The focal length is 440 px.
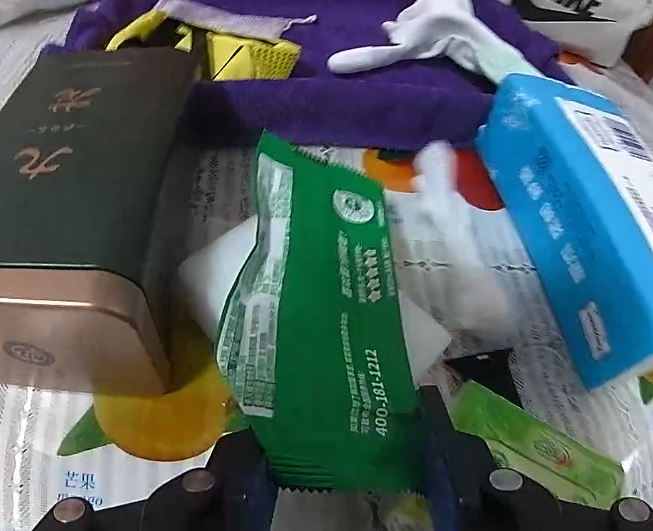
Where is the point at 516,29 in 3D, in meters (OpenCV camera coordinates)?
(0.161, -0.207, 0.313)

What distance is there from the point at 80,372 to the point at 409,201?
0.163 meters

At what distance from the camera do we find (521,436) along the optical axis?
0.120 m

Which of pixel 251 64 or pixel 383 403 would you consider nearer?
pixel 383 403

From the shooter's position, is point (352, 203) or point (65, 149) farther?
point (352, 203)

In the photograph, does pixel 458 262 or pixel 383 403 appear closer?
pixel 383 403

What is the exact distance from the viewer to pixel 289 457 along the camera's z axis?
96mm

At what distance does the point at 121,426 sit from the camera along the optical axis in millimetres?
130

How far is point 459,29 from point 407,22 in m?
0.035

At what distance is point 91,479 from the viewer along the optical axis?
0.382ft

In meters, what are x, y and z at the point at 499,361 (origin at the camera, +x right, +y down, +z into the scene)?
(0.071, 0.039, 0.167)

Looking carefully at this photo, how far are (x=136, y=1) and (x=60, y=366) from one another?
11.10 inches

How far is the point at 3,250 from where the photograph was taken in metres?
0.091

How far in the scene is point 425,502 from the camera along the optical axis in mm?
108

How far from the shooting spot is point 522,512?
2.45 inches

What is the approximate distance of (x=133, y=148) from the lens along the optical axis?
0.117 metres

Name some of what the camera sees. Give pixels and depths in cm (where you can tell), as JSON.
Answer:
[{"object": "white sponge block", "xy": [215, 270], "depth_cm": 14.3}, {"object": "purple cloth", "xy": [329, 77]}, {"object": "green wipes packet", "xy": [319, 319], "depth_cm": 12.2}, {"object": "dark green tin box", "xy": [59, 213], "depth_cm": 10.0}, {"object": "white glove", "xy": [422, 35], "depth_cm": 26.1}]

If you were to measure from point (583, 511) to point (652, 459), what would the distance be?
0.135m
